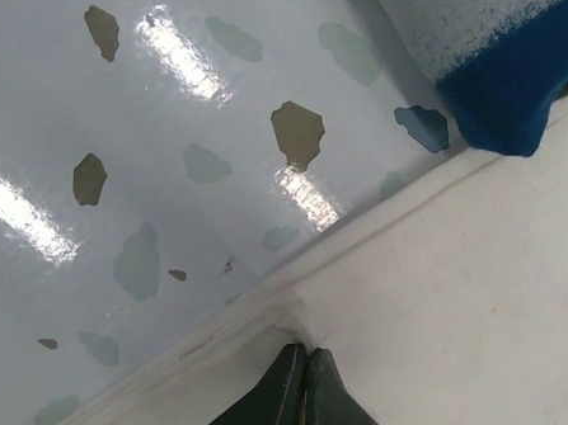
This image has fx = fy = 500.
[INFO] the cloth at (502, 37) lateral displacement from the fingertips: right by 5 centimetres
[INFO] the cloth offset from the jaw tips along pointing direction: 3 centimetres
